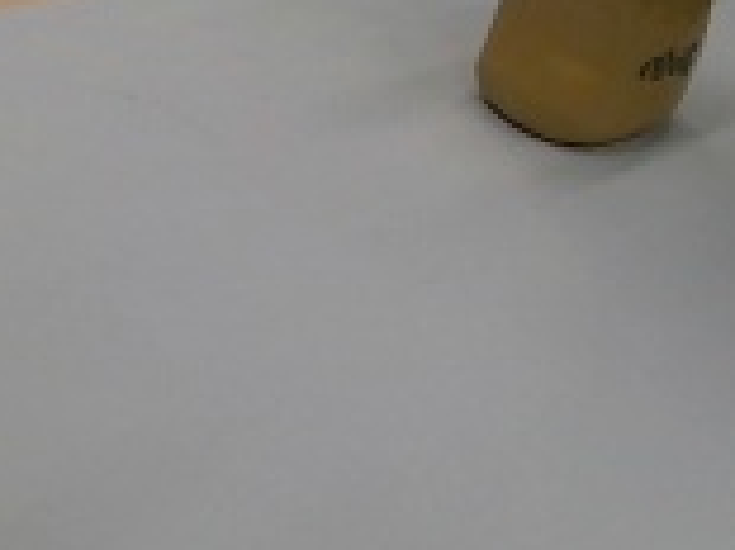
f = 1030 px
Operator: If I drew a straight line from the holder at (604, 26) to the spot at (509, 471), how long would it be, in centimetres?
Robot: 18.6
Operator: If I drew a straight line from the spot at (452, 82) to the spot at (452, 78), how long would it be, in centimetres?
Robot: 0.4
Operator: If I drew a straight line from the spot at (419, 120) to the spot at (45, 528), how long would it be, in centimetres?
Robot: 23.8
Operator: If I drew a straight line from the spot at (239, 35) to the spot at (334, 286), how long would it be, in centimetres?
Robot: 18.1
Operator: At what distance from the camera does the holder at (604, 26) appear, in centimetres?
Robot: 38.2
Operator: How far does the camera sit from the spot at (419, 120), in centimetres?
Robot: 41.1
